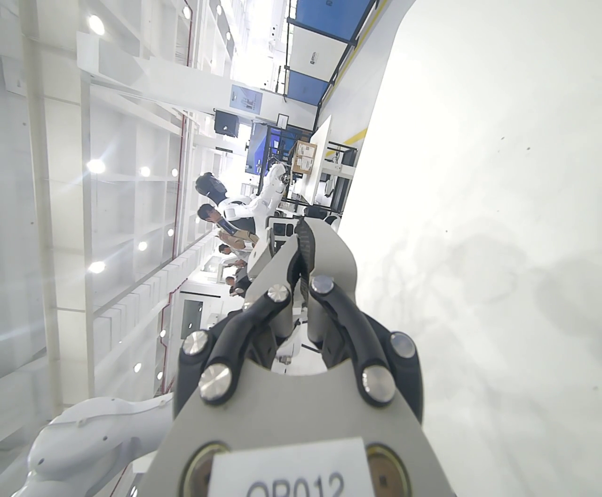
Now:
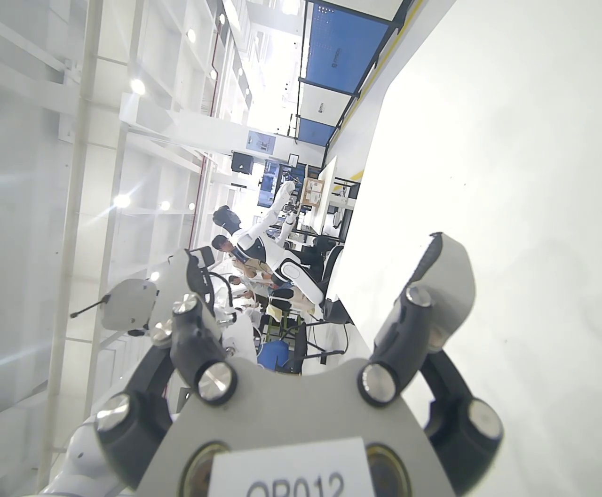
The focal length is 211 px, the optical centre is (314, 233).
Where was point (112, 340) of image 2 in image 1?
[106, 309]
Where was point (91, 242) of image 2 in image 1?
[68, 211]
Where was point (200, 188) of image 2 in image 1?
[182, 153]
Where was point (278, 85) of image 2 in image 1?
[264, 29]
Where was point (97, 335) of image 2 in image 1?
[89, 305]
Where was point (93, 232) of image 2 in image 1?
[69, 201]
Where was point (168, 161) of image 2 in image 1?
[142, 120]
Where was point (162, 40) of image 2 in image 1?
out of view
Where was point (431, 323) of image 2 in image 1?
moved
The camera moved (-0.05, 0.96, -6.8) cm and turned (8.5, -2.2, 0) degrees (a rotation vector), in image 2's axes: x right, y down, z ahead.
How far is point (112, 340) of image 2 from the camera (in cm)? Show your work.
In image 1: (106, 309)
Lens distortion: small
Corrected for the turn = (106, 309) rotated by (-8.5, 2.2, 0) degrees = (108, 343)
Disparity in x = 108 - 112 = -4 px, too small to triangulate
Depth ~ 370.8 cm
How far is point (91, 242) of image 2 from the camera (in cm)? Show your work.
In image 1: (68, 211)
Lens distortion: small
Corrected for the turn = (68, 211) rotated by (-8.5, 2.2, 0) degrees = (87, 243)
Disparity in x = 87 - 91 = -4 px, too small to triangulate
Depth ~ 316.9 cm
